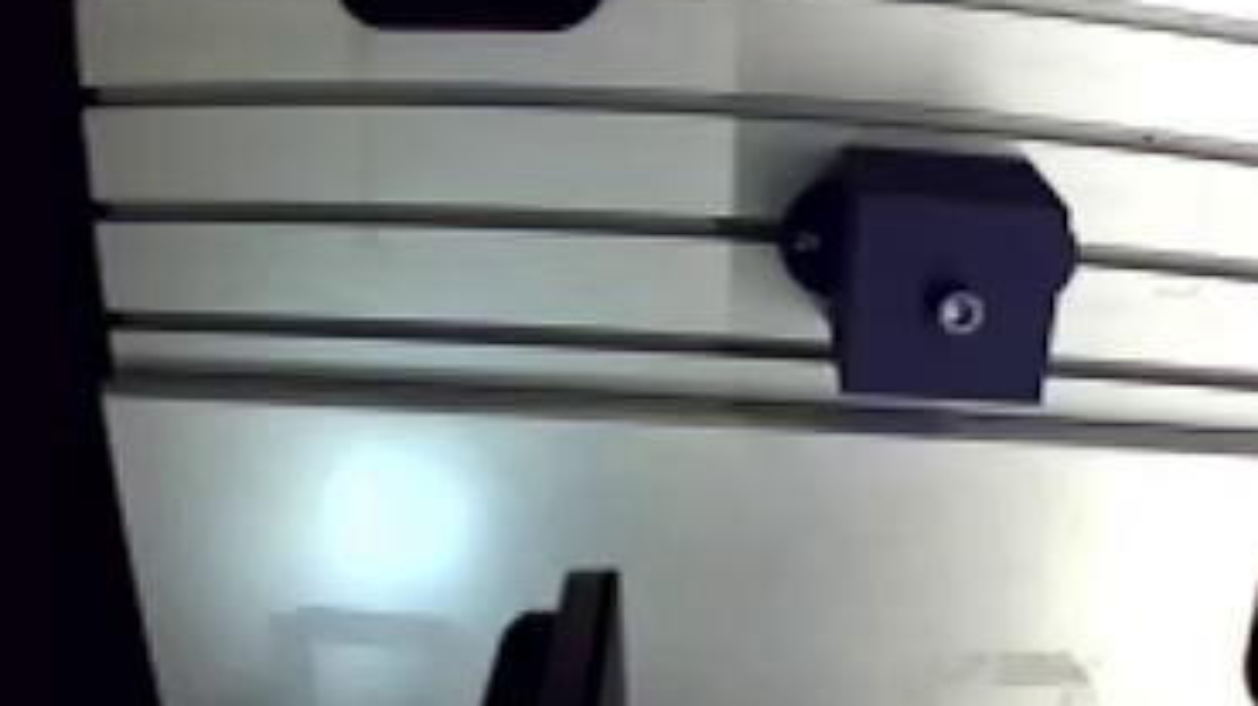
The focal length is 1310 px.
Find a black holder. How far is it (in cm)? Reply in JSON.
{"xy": [922, 237], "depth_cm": 43.9}
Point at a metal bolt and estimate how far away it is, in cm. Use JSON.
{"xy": [956, 308], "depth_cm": 44.8}
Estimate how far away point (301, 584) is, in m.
0.577
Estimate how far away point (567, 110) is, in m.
0.489
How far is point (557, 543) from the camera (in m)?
0.566
